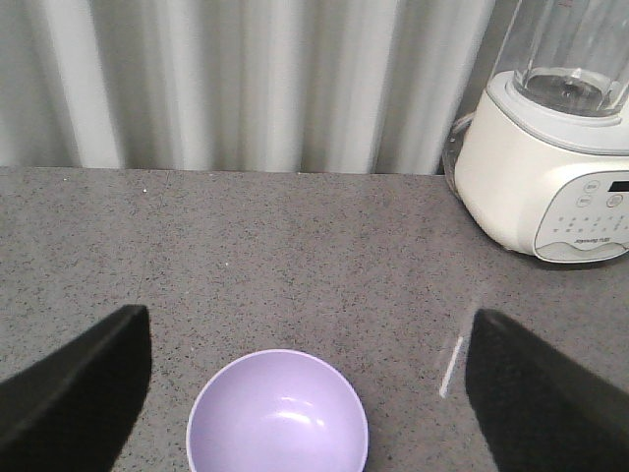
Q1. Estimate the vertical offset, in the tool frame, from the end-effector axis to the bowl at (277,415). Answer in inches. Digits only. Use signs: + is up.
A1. -9.1

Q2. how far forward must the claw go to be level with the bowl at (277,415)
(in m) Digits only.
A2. 0.226

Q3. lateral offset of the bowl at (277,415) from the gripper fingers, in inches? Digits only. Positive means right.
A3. -1.1

